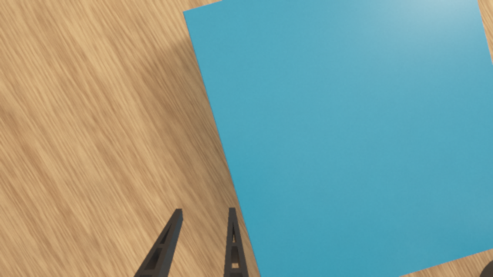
tool-frame up/down offset to the box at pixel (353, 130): 1 cm up
tool-frame up/down offset to pixel (13, 26): 9 cm up
tool-frame up/down offset to pixel (196, 37): 8 cm up
tool-frame up/down offset to pixel (235, 70): 6 cm up
